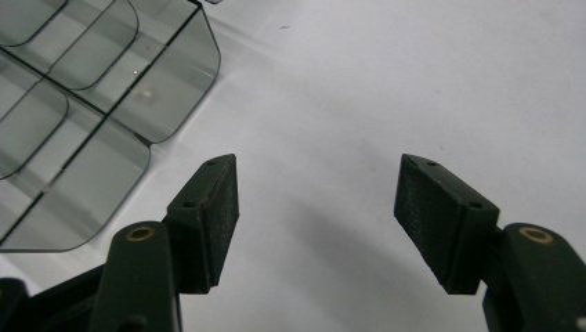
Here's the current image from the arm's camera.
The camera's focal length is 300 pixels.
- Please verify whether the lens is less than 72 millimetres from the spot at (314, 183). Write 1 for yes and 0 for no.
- 0
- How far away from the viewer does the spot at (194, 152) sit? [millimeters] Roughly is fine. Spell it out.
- One hundred fifty-five millimetres.
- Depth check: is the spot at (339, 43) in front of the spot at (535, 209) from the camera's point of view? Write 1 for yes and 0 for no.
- 0
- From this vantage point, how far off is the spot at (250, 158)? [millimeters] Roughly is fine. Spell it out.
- One hundred fifty-three millimetres.
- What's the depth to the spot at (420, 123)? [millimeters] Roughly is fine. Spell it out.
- One hundred fifty-three millimetres.
